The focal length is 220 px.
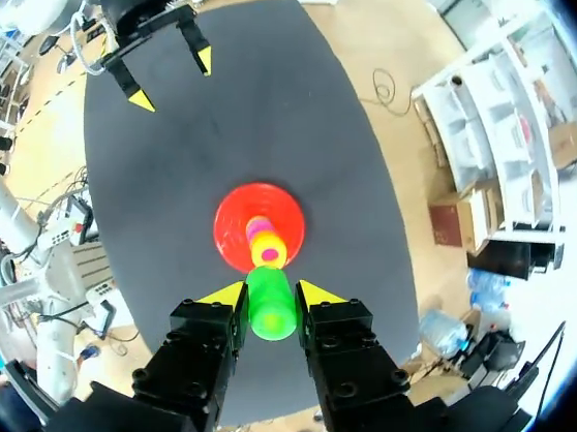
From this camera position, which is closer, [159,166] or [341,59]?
[159,166]

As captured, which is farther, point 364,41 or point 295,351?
point 364,41

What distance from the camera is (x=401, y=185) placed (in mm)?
1284

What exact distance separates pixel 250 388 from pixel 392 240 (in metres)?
0.515

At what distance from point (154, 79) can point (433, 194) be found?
1687 millimetres

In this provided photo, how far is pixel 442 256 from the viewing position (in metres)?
1.378

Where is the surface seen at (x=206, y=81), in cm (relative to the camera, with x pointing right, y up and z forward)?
(-18.0, 29.8, 39.2)

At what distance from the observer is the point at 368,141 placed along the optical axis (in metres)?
0.452

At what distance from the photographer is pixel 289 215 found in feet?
1.340

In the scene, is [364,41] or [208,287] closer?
[208,287]

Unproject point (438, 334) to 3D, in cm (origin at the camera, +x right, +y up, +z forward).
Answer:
(112.4, -89.5, 116.3)

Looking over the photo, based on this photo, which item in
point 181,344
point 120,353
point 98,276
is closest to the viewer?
point 181,344

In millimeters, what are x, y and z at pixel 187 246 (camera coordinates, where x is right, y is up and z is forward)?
(-200, -63, 402)

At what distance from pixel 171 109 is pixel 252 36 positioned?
0.886ft

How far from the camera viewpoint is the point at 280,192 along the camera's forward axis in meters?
0.404

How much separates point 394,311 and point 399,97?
4.750 feet

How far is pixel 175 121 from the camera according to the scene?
38.8cm

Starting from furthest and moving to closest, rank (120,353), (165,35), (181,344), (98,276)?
1. (120,353)
2. (98,276)
3. (165,35)
4. (181,344)

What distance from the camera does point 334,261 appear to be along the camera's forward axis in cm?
44.8

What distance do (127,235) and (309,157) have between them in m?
0.426

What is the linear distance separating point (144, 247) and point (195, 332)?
413 mm

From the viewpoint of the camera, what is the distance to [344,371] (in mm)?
55

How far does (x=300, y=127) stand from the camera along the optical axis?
0.429 metres
